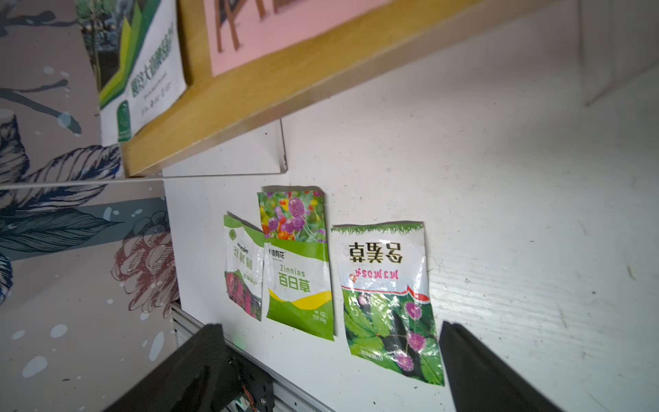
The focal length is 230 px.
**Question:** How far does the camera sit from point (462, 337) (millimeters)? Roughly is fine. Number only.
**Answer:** 81

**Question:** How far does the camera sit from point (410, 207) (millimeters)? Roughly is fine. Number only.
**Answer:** 217

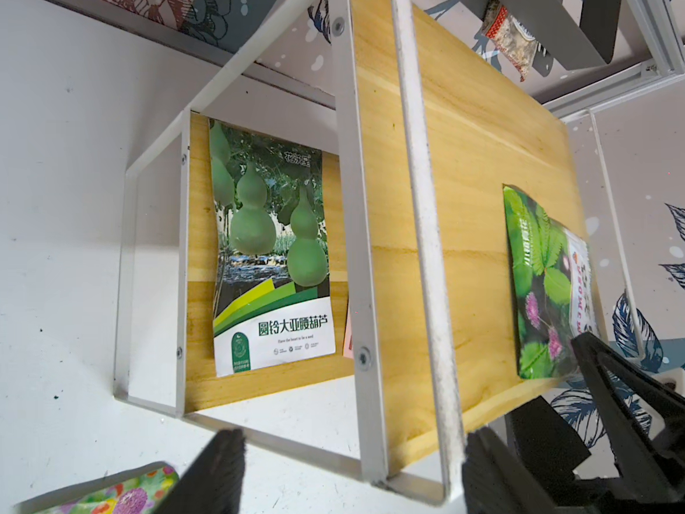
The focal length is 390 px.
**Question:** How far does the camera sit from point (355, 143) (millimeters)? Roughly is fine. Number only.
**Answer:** 148

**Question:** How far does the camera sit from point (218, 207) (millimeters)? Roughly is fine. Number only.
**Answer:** 261

